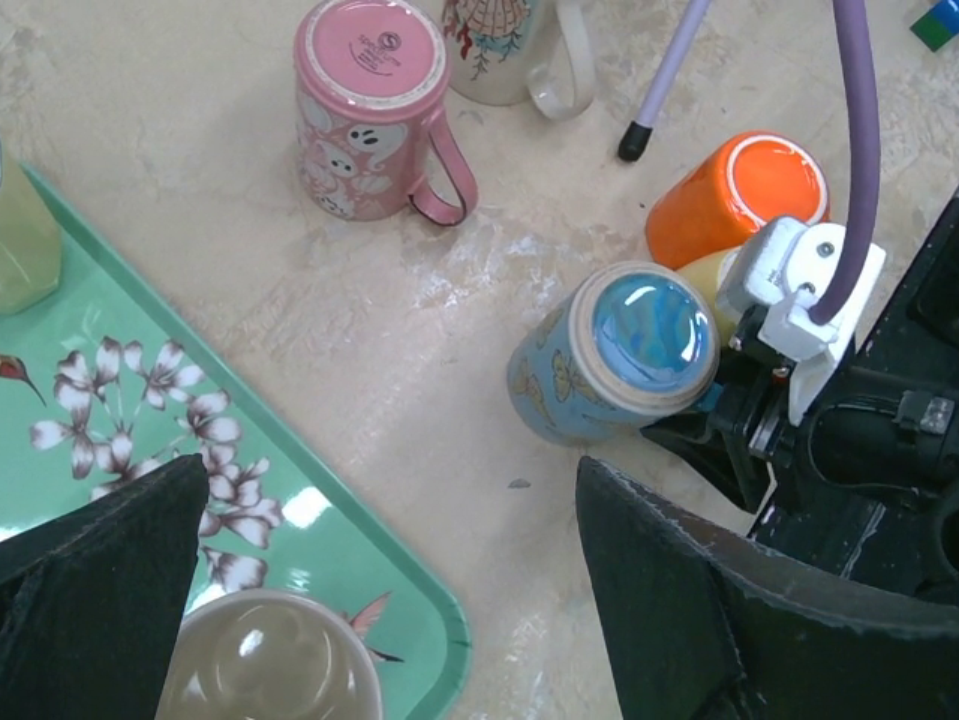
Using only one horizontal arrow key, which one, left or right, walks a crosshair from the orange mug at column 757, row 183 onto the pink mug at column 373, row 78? Left.
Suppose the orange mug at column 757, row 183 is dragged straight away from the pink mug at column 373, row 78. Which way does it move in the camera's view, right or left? Right.
